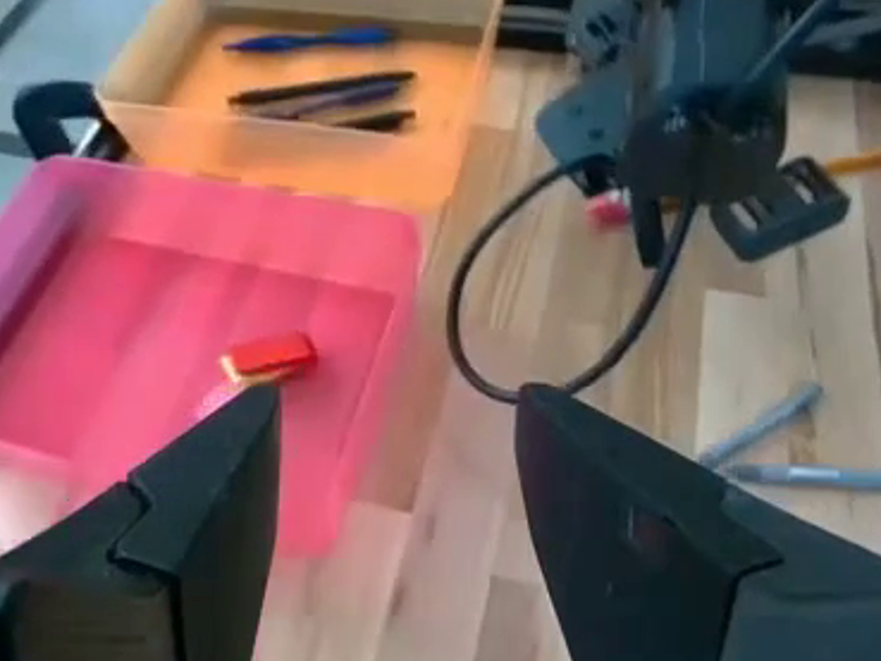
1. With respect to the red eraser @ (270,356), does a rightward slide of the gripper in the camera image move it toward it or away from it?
away from it
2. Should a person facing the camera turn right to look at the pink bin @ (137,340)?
yes
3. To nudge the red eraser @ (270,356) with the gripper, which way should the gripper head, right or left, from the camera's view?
left
